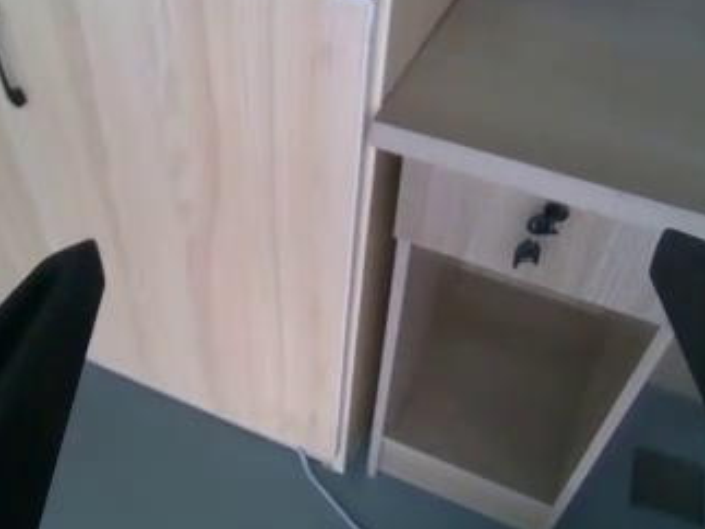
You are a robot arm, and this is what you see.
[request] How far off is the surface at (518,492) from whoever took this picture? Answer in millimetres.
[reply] 945 mm
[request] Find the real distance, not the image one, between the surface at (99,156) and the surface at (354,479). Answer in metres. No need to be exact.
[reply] 0.60 m
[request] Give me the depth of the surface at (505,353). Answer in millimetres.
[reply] 1081 mm
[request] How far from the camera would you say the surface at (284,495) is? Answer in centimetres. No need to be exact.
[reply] 104 cm
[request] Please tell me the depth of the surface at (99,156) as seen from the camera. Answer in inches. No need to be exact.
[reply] 30 in
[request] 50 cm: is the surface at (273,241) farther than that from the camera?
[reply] yep
